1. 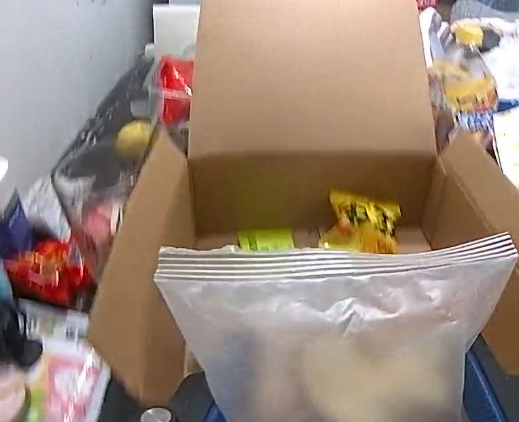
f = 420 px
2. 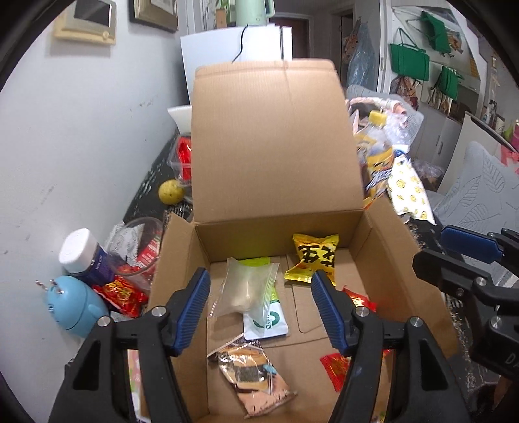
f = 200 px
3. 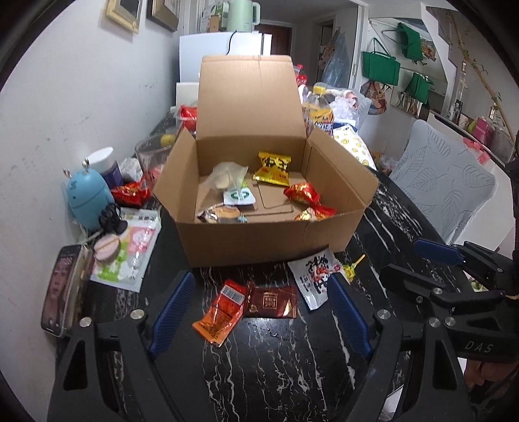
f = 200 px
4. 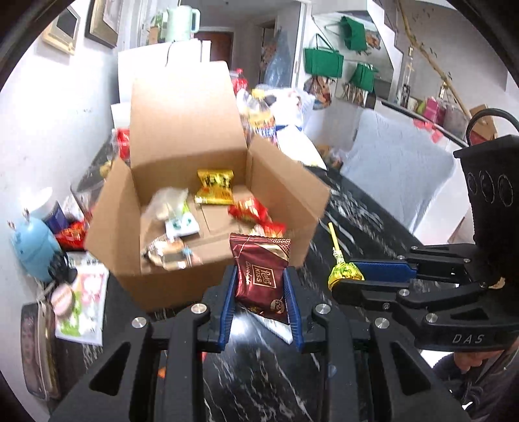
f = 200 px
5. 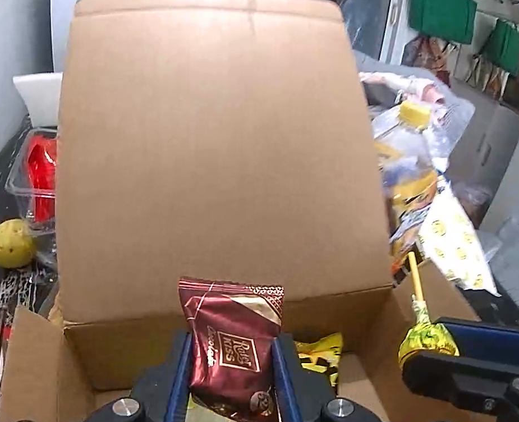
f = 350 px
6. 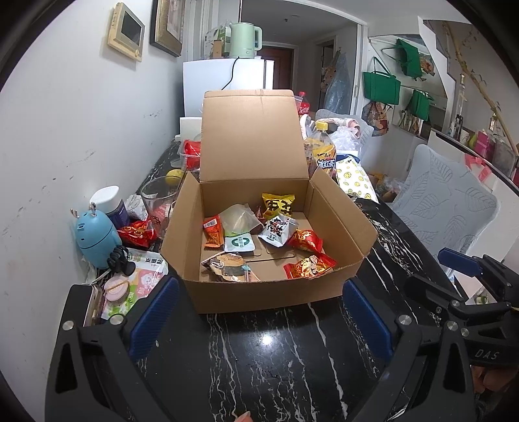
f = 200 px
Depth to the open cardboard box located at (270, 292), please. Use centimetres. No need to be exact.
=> 23 cm
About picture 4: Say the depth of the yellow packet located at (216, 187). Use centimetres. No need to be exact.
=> 36 cm
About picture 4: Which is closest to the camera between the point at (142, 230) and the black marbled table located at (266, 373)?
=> the black marbled table located at (266, 373)
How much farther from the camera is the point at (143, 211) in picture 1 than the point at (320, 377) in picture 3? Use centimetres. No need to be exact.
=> 11 cm
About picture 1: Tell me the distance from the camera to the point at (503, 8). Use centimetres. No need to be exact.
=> 176 cm
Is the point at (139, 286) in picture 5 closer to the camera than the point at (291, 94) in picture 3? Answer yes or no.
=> yes
